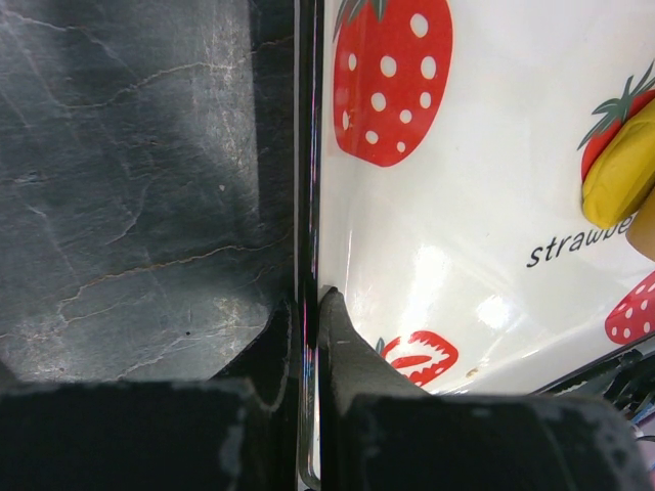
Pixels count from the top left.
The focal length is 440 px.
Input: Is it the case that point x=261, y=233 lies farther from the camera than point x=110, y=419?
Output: yes
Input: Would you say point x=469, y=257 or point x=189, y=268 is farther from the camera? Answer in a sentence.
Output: It's point x=469, y=257.
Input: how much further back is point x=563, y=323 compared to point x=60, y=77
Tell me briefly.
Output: Estimated 6.9 inches.
